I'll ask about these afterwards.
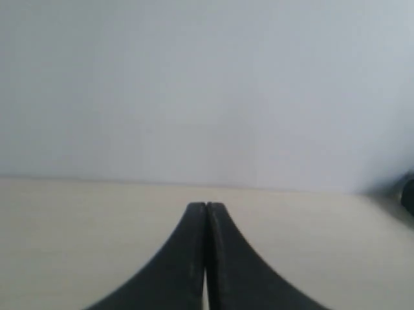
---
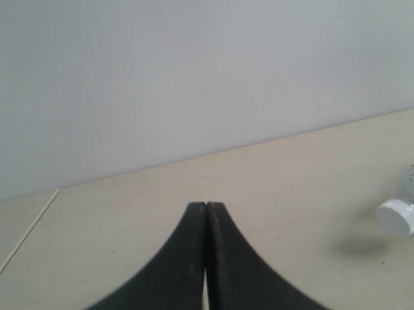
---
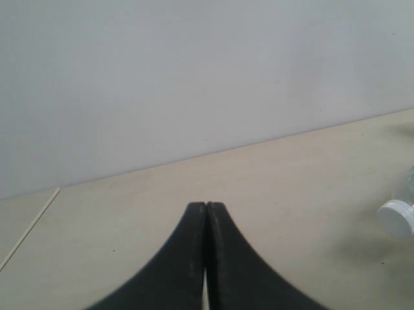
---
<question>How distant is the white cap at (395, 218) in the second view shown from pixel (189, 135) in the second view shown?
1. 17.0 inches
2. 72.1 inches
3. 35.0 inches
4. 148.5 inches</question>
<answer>1.</answer>
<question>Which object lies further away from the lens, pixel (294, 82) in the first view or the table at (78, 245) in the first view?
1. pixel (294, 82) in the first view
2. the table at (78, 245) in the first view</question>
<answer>1.</answer>
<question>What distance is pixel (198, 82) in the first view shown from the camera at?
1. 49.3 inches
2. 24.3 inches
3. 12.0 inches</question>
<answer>2.</answer>
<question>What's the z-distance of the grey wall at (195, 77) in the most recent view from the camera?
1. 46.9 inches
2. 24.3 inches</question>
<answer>2.</answer>
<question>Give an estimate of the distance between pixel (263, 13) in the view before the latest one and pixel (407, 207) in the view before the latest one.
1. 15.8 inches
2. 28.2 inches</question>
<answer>1.</answer>
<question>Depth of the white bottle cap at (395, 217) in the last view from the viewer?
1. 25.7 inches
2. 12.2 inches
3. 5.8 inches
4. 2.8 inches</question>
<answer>2.</answer>
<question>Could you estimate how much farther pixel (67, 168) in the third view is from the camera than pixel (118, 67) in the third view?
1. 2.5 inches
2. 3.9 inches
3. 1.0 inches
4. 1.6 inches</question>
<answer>2.</answer>
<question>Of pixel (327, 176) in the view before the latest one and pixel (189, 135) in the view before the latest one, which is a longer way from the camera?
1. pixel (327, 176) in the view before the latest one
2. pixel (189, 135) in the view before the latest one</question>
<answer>2.</answer>
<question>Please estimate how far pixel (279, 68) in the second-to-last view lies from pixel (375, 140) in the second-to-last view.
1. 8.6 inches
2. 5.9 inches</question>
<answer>1.</answer>
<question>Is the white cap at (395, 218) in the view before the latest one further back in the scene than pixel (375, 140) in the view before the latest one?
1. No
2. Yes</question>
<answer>1.</answer>
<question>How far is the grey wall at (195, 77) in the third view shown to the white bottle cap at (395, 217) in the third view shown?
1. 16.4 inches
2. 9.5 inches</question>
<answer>1.</answer>
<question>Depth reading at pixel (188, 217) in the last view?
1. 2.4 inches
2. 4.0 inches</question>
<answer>2.</answer>
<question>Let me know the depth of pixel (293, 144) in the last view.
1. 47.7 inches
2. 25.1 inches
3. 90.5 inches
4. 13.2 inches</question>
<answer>2.</answer>
